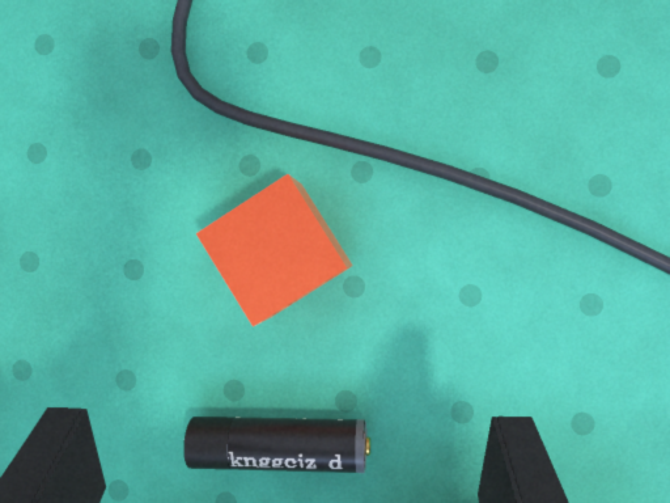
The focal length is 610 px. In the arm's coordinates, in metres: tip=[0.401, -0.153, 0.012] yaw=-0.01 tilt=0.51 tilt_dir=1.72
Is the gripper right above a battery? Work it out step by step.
Battery: pixel (276, 444)
Going straight down, the gripper lands at: (324, 388)
Gap right in the picture ~ -0.012 m
Gap up in the picture ~ -0.012 m
Picture right, in the arm's axes = (cos(yaw), sin(yaw)) = (cos(-0.01), sin(-0.01)) = (1.000, -0.010)
Picture up, in the arm's axes = (-sin(yaw), cos(yaw)) = (0.010, 1.000)
Move = gap right * picture right + gap up * picture up = -0.012 * (1.000, -0.010) + (-0.012) * (0.010, 1.000) = (-0.012, -0.012) m
Target = tip + move = (0.401, -0.153) + (-0.012, -0.012) = (0.389, -0.165) m
Length of the move = sqrt((-0.012)**2 + (-0.012)**2) = 0.017 m
Lined up (within 0.02 m)? 0.017 < 0.02, so yes
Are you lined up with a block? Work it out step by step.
Block: pixel (274, 249)
Going straight down, the gripper lands at: (324, 388)
Gap right in the picture ~ -0.011 m
Gap up in the picture ~ 0.040 m
Picture right, in the arm's axes = (cos(yaw), sin(yaw)) = (cos(-0.01), sin(-0.01)) = (1.000, -0.010)
Picture up, in the arm's axes = (-sin(yaw), cos(yaw)) = (0.010, 1.000)
Move = gap right * picture right + gap up * picture up = -0.011 * (1.000, -0.010) + 0.040 * (0.010, 1.000) = (-0.011, 0.040) m
Target = tip + move = (0.401, -0.153) + (-0.011, 0.040) = (0.390, -0.113) m
Length of the move = sqrt((-0.011)**2 + 0.040**2) = 0.041 m
Lined up (within 0.02 m)? 0.041 >= 0.02, so no
